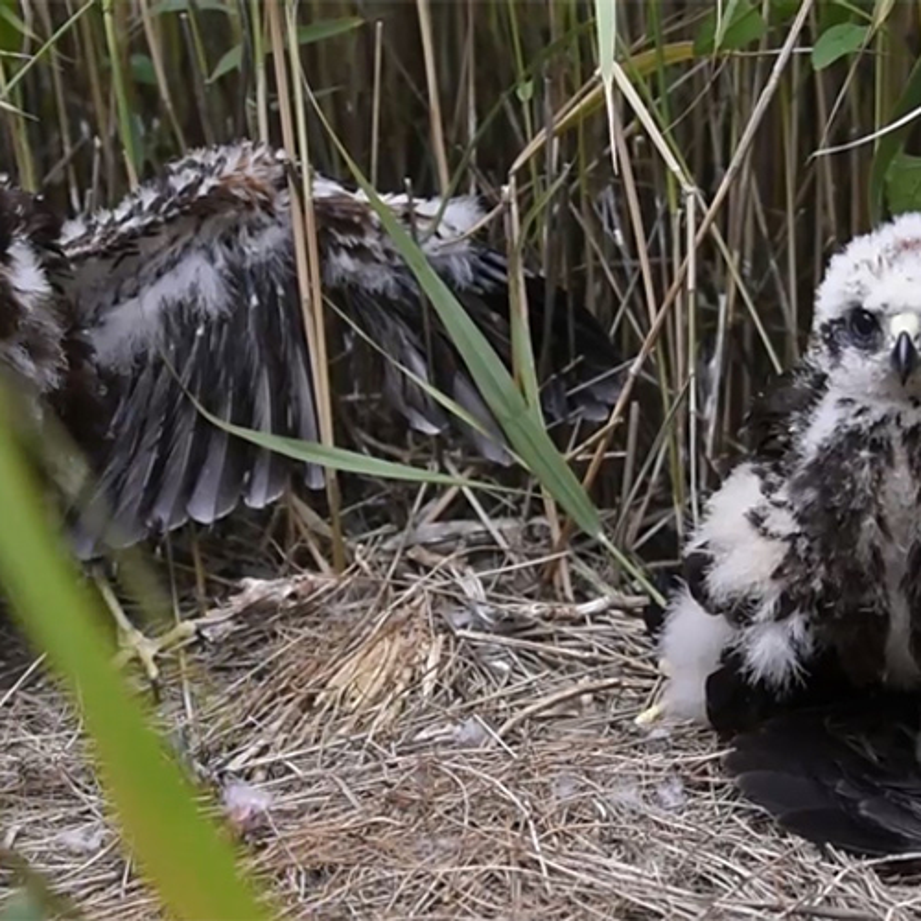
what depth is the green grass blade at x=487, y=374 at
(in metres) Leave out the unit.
1.50

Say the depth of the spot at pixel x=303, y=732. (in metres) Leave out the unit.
1.50

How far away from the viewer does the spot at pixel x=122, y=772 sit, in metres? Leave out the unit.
0.75

